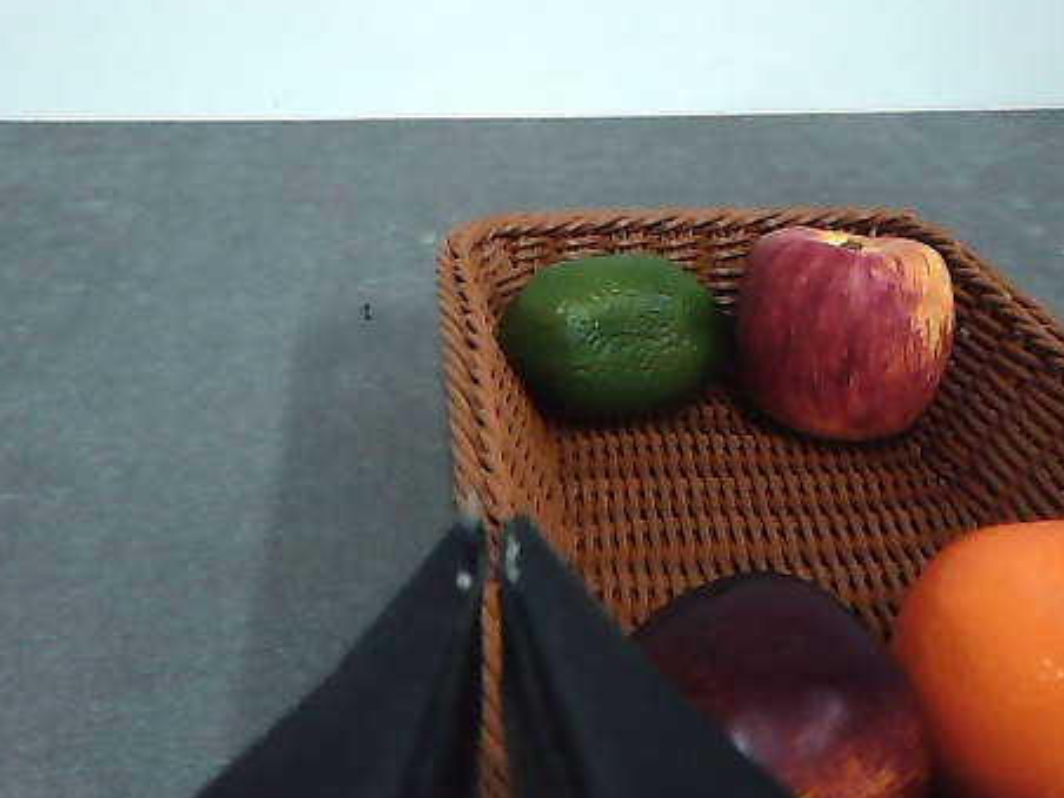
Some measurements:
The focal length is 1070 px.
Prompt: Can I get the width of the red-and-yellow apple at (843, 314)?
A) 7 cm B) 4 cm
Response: A

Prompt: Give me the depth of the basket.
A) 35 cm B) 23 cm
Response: A

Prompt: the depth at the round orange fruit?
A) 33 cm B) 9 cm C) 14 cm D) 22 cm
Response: D

